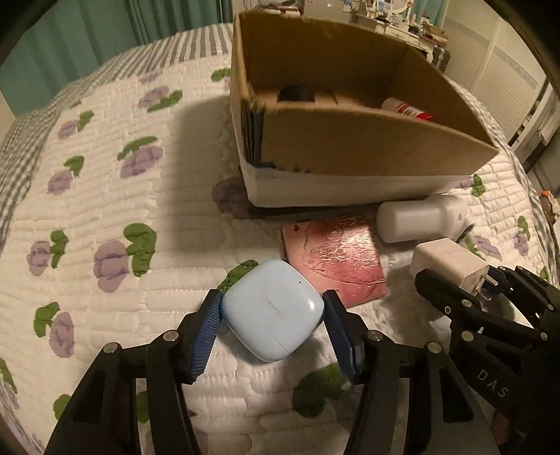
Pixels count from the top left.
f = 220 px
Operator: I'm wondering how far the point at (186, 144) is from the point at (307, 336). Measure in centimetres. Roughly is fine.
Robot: 19 cm.
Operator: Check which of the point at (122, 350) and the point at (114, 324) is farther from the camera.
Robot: The point at (114, 324).
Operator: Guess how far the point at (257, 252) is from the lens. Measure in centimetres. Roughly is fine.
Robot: 15 cm.
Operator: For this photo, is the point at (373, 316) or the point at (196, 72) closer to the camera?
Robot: The point at (373, 316).
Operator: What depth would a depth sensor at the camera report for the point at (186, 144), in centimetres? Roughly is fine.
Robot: 18 cm.
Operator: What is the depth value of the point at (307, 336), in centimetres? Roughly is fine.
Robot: 10 cm.
